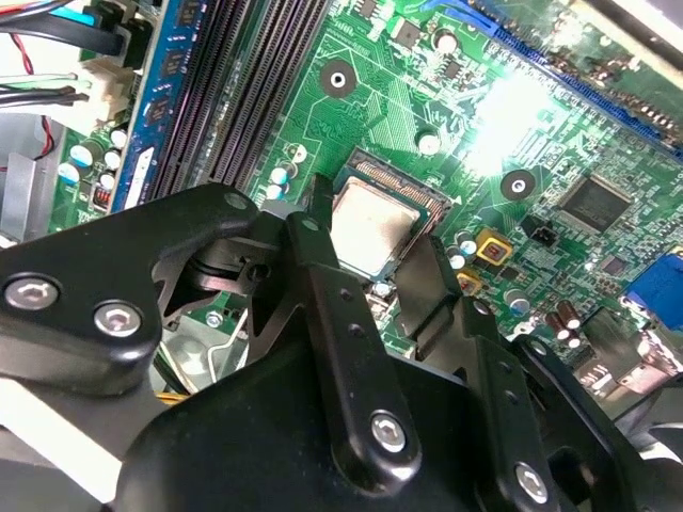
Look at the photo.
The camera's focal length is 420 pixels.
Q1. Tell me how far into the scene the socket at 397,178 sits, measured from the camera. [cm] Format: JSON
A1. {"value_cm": 16}

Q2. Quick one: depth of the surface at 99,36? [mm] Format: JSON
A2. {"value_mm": 112}

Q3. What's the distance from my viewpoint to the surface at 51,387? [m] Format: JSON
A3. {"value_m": 0.06}

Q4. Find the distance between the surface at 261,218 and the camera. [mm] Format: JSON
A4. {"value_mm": 115}

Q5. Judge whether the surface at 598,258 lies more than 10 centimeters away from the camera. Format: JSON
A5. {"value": true}

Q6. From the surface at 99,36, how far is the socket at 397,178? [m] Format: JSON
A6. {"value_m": 0.10}

